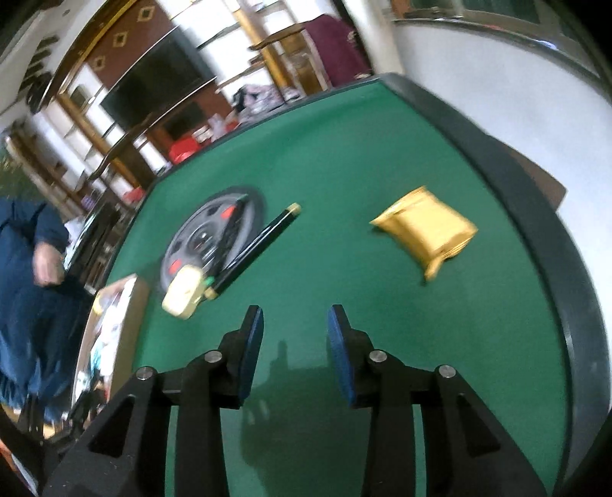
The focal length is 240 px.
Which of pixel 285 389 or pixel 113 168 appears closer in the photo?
pixel 285 389

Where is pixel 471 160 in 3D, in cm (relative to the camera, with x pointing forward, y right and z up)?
(20.9, 21.3, 11.1)

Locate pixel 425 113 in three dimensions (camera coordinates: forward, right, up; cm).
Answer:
(29.7, 21.9, 23.2)

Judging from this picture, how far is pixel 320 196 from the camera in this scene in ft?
0.959

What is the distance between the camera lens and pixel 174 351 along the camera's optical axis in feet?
0.831

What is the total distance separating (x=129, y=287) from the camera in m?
0.322

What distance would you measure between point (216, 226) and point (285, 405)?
280mm

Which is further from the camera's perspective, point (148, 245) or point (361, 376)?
point (148, 245)

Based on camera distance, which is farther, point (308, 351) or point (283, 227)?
point (283, 227)

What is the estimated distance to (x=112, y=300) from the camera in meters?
0.349

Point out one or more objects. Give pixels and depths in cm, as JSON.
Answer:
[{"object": "yellow case", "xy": [183, 293], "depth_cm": 27.2}, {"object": "gold pouch", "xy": [425, 229], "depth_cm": 16.8}]

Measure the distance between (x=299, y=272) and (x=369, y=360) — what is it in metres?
0.168

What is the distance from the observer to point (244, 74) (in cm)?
161.3

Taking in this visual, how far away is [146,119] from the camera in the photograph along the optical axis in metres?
0.855

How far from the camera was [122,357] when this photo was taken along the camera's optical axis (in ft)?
0.838

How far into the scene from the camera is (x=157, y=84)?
1472 mm

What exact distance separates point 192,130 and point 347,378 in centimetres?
251.7

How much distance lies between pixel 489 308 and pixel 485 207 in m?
0.107
